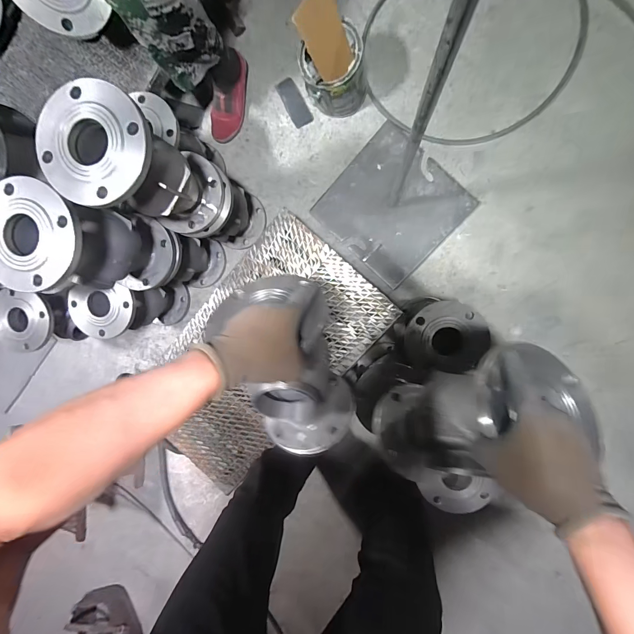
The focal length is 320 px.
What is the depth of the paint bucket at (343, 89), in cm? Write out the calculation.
Edges: (343, 18), (343, 118)
True span ≈ 26.3 cm
Apparent span = 118 - 18 = 100 px
Distance from the camera = focal length * true span / apparent span = 320 * 26.3 / 100 = 84.2 cm
